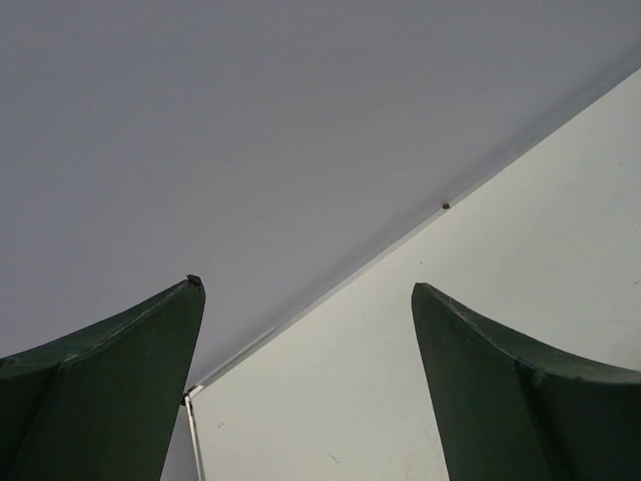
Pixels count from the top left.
- Of the spot at pixel x=63, y=25 and the spot at pixel x=419, y=95, is the latter farther from the camera? Answer yes or no.
= Yes.
- Along the viewing direction, how far away is the spot at pixel x=380, y=411? Report lengths in m. Just the number.
= 0.460
- depth of the spot at pixel x=79, y=449
Report lengths in m. Just the number.
= 0.076
- I'm wondering how far the spot at pixel x=197, y=27 is from the spot at pixel x=493, y=315. Report lengths in m. Just the number.
= 0.407
